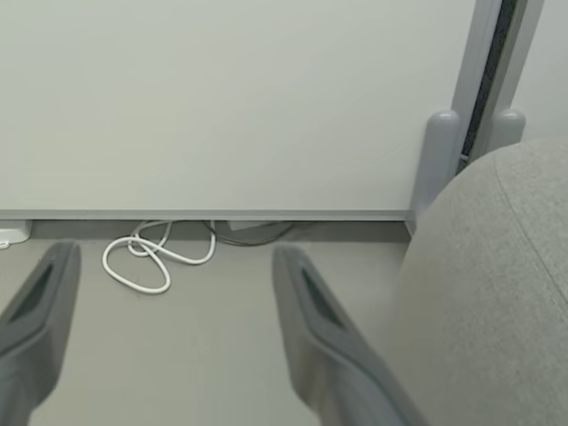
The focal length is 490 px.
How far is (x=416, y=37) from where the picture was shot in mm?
631

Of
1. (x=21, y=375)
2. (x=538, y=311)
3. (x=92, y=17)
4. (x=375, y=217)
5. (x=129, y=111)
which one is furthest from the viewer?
(x=375, y=217)

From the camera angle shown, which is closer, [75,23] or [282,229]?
[75,23]

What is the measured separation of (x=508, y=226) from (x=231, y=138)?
0.43 meters

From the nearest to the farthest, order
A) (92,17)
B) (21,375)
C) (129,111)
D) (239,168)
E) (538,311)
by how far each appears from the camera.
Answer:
(21,375) < (538,311) < (92,17) < (129,111) < (239,168)

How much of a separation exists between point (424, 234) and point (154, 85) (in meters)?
0.40

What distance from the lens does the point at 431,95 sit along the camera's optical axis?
0.68 meters

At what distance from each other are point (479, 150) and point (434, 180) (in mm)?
67

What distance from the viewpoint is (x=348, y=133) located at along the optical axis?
705mm

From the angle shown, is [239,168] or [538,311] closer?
[538,311]

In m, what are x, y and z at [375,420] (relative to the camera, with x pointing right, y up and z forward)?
(0.013, -0.029, 0.070)

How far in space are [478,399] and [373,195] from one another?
48.4 centimetres

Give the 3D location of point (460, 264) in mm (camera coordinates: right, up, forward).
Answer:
(120, -37, 368)

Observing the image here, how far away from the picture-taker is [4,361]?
67 mm

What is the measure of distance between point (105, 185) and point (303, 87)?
13.16 inches

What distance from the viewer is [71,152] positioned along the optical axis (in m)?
0.70

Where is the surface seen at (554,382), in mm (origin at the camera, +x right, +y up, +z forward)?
(129, -83, 260)

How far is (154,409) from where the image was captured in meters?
0.57

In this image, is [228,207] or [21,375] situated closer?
[21,375]

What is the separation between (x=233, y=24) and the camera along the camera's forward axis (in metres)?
0.61

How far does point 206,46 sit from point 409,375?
44.6 cm

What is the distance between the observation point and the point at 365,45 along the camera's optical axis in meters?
0.63

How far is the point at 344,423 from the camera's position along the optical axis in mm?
72
